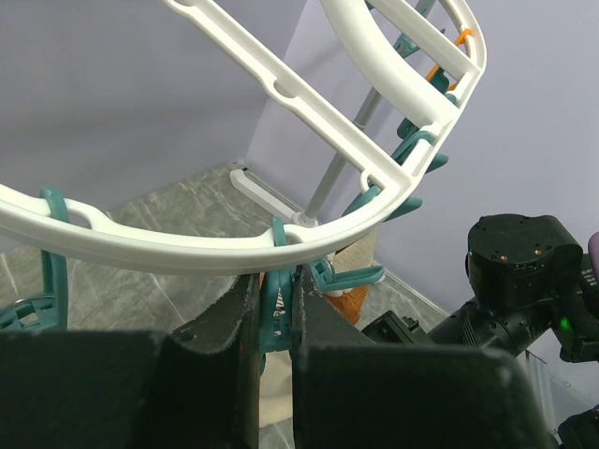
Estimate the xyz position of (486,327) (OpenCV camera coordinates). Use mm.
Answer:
(151, 81, 292)

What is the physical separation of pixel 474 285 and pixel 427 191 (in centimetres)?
46.1

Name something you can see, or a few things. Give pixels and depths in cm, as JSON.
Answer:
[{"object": "teal clip", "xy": [279, 238], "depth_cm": 11.5}]

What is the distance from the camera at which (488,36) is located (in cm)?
58.6

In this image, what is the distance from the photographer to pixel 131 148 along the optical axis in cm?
54.2

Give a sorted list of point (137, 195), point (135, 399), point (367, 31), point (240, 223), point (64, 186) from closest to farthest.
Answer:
point (135, 399)
point (367, 31)
point (64, 186)
point (137, 195)
point (240, 223)

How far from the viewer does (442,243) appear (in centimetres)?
75.6

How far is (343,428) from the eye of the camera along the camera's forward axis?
30 mm

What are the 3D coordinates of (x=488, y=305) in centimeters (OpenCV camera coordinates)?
(15.3, 6.3, 29.3)

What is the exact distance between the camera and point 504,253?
26.4 cm

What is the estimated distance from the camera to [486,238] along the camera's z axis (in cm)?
27.7

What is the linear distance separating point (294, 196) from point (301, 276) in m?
0.757

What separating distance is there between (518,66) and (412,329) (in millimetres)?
526

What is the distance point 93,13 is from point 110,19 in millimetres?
22

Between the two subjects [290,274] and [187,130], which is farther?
[187,130]

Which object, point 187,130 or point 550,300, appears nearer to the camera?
point 550,300

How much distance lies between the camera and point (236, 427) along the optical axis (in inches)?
2.49

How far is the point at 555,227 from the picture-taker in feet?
0.886
